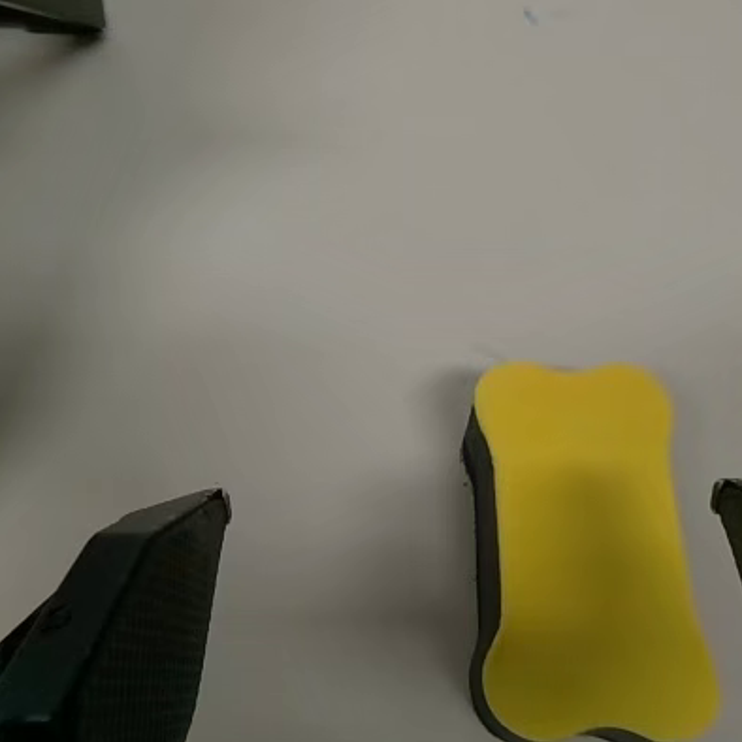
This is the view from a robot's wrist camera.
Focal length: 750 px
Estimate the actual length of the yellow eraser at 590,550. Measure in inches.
2.7 inches
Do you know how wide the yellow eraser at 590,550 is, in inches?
1.5 inches
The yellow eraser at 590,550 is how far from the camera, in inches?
5.3 inches
